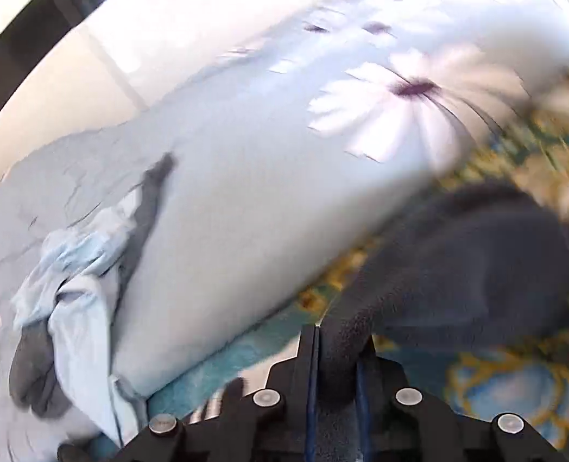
The distance between the camera and the quilt near (251, 157) comes out to 379 millimeters.
The z-distance from the camera to the spot at (462, 365) is 172 millimeters.
In camera coordinates, the spot at (377, 63) has a depth of 371 millimeters.
Measured from the camera, the spot at (502, 150) is 250 millimeters away.
From the camera, the spot at (205, 110) is more distant than the spot at (49, 285) by 362 millimeters.
